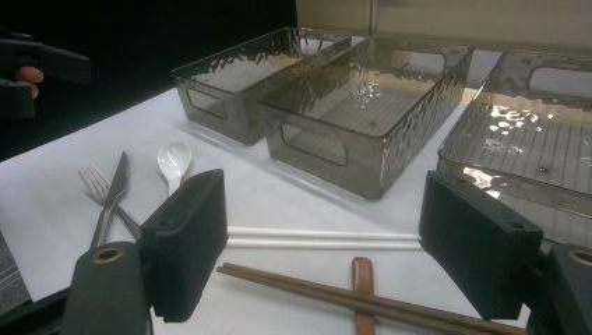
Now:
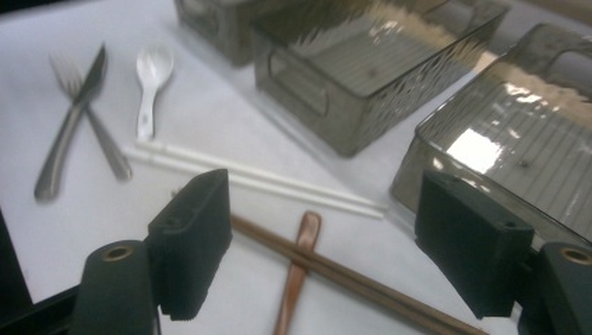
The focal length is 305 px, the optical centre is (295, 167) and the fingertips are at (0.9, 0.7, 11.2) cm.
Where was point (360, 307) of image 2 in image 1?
out of view
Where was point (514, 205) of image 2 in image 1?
[555, 197]
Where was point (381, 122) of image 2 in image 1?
[398, 160]
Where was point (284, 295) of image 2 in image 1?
out of view
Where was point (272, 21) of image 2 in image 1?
[276, 97]
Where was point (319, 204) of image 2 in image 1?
[363, 249]
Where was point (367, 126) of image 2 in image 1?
[388, 165]
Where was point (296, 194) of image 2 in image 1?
[338, 244]
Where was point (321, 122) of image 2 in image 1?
[343, 172]
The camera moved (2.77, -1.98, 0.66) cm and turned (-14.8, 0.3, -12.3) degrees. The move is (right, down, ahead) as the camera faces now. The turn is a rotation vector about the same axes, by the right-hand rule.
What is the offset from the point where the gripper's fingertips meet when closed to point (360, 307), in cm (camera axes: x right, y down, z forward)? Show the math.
Match in image 1: out of view, so can't triangulate
Estimated depth ≈ 21.4 cm
Right of the camera = (x − centre x) × depth / focal length = (360 − 295) × 21.4 / 305 = 4.6 cm
Down from the camera = (y − centre y) × depth / focal length = (307 − 167) × 21.4 / 305 = 9.8 cm
Offset = (right, down, depth) − fingertips = (4.6, 9.8, 21.4) − (0.9, 0.7, 11.2) = (3.7, 9.1, 10.2) cm
If I closed now, would that point be between the fingertips? no
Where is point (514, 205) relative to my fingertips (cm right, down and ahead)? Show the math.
Match in image 1: (555, 197)
Lens distortion: small
Corrected for the turn = (555, 197) rotated by (14.8, -0.3, 12.3) degrees = (545, 172)
Disparity in y = 172 − 205 = -33 px
Pixels from centre = 172 − 167 = 5 px
Depth = (focal length × move down − pixels from centre × move ahead) / disparity = (305 × (-1.98) − 5 × 0.66) / (-33) = (-603.9 − 3.3) / (-33) = -607.2 / (-33) = 18.4 cm
Right of the camera ≈ 13.4 cm
Down from the camera ≈ 2.3 cm
Offset = (right, down, depth) − fingertips = (13.4, 2.3, 18.4) − (0.9, 0.7, 11.2) = (12.5, 1.6, 7.2) cm
If I closed now, would that point be between the fingertips? no
